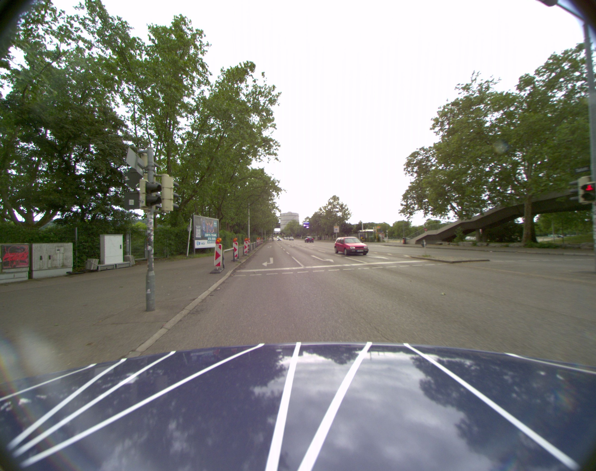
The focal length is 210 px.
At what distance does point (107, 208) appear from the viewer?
11880 millimetres

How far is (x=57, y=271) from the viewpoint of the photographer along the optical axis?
894 centimetres

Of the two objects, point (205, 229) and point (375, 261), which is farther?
point (205, 229)

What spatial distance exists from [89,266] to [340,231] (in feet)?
197

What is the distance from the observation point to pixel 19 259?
8082 mm

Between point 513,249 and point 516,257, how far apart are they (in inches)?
270

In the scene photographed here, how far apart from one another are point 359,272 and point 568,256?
16.1 meters

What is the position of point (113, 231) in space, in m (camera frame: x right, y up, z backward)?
(-10.90, 0.37, -12.30)

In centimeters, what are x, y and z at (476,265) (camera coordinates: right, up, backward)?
(867, -133, -1022)

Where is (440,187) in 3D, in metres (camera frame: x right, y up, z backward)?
(15.97, 5.70, -23.62)

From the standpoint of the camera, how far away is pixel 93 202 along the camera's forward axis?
10786 mm

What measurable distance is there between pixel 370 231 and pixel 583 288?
40.7m

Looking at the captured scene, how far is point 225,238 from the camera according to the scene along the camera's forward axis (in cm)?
2643

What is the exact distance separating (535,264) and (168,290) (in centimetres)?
1655

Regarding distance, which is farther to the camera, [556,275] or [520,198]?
[520,198]

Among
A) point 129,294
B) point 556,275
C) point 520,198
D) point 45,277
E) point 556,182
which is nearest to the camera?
point 129,294

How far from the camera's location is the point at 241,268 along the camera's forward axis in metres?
12.2

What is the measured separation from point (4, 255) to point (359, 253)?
17.9 meters

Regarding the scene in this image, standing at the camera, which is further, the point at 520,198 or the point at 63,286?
the point at 520,198

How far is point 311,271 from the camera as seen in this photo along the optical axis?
1036 centimetres

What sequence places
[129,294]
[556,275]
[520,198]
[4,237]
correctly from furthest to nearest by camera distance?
[520,198]
[4,237]
[556,275]
[129,294]

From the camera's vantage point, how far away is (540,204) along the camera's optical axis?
2037 cm

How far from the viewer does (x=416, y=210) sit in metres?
37.8
